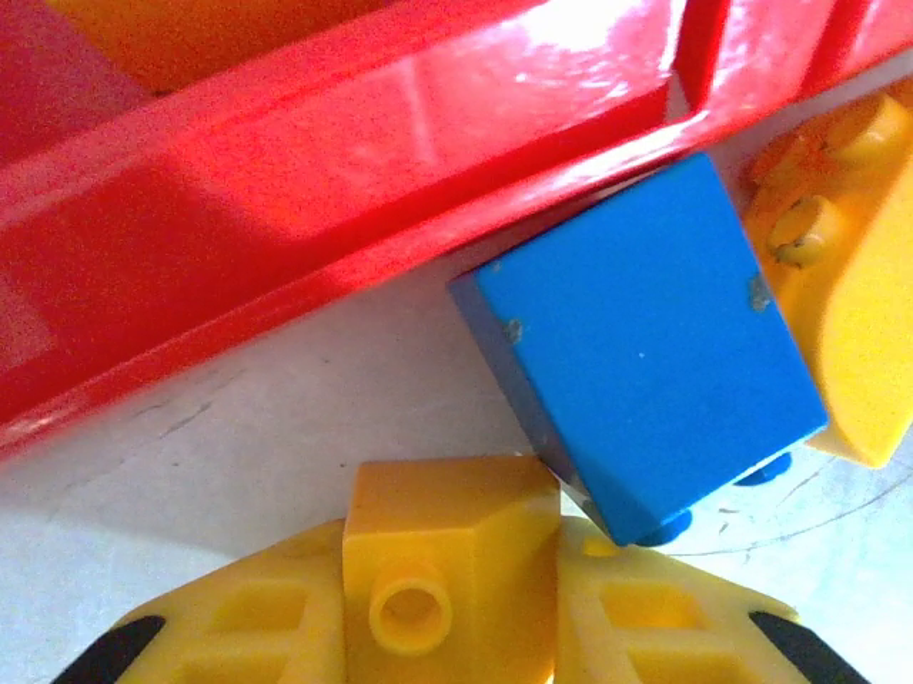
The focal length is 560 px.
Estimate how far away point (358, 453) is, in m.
0.095
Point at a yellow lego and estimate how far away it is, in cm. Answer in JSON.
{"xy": [829, 214], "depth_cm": 7.1}
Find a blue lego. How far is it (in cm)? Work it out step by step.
Location: (648, 366)
Edge pixels: (576, 218), (718, 486)
Size in the image = √((718 - 576)² + (486 - 218)²) = 303 px
Physical size ≈ 3.7 cm
Depth = focal length × physical size / size in the image = 560 × 3.7 / 303 = 6.8 cm
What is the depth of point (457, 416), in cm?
9.6
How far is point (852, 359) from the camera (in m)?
0.070
